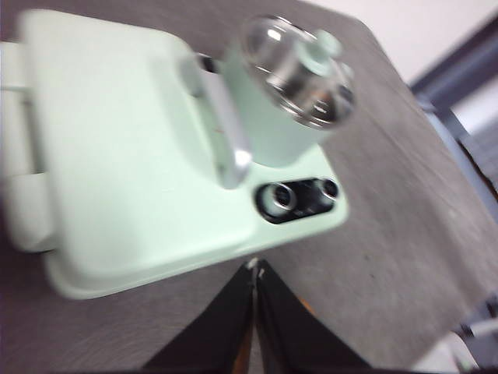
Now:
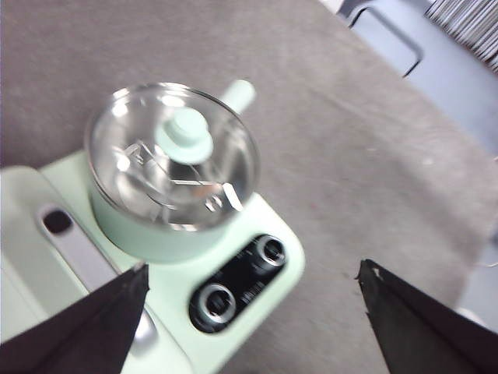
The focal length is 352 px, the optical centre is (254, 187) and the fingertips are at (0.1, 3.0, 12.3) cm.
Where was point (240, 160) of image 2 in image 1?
[332, 98]
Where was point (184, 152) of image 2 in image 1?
[311, 62]
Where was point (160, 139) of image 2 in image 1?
[298, 46]
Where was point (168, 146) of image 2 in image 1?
[301, 53]
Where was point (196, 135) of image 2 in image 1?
[330, 51]
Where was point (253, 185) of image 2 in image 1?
[341, 117]
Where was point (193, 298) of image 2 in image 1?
[260, 189]
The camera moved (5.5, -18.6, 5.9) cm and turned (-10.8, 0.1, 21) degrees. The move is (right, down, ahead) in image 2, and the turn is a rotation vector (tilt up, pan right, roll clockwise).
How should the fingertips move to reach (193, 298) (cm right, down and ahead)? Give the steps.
In image 1: (260, 189)
Lens distortion: small
Corrected for the turn = (260, 189) rotated by (10.8, -0.1, -21) degrees = (248, 121)
Disparity in y = 121 - 298 = -177 px
Pixels from centre = 121 - 187 = -66 px
Depth = (focal length · move down - pixels from centre · move ahead) / disparity = (352 · (-18.6) - (-66) · 5.9) / (-177) = (-6547.2 - (-389.4)) / (-177) = -6157.8 / (-177) = 34.8 cm
Right of the camera = (x - centre x) · depth / focal length = (193 - 254) · 34.8 / 352 = -6.0 cm
Down from the camera = (y - centre y) · depth / focal length = (298 - 187) · 34.8 / 352 = 11.0 cm
From the fingertips = (right, down, depth) - fingertips = (-6.0, 11.0, 34.8) - (0.1, 3.0, 12.3) = (-6.1, 8.0, 22.5) cm
Between the fingers? no
